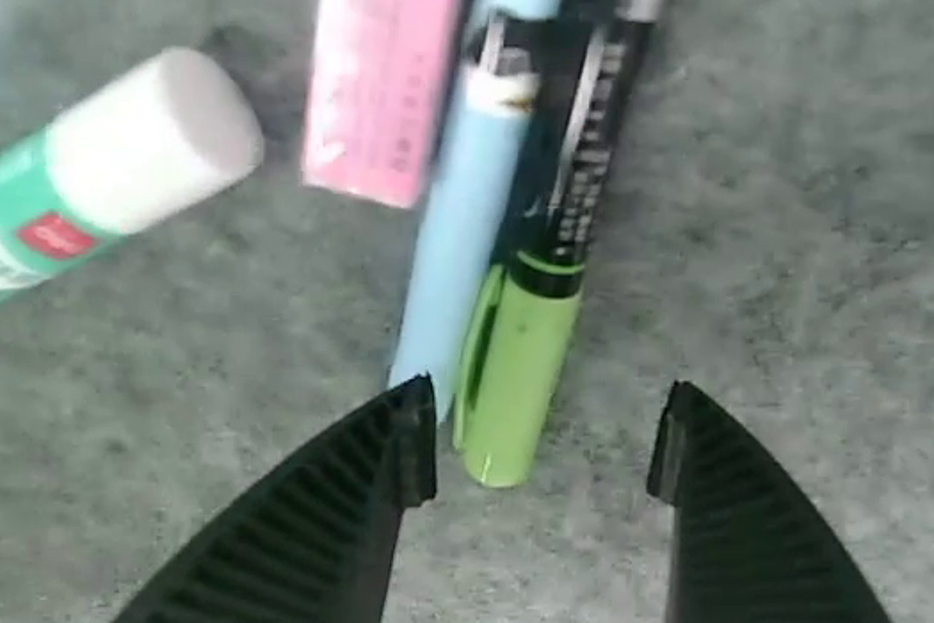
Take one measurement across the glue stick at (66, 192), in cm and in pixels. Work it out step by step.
Actual size: about 1.9 cm
Opposite edges: (35, 132), (98, 252)
Size in pixels = sqrt((98 - 35)^2 + (252 - 132)^2) = 136 px
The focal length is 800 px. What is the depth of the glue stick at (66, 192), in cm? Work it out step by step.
Distance from the camera = focal length * actual size / size in pixels = 800 * 1.9 / 136 = 11.2 cm
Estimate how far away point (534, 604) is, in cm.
16.9
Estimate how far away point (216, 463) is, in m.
0.162
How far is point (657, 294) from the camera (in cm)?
13.1
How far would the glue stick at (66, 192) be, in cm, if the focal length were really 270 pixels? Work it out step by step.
Distance from the camera = focal length * actual size / size in pixels = 270 * 1.9 / 136 = 3.8 cm
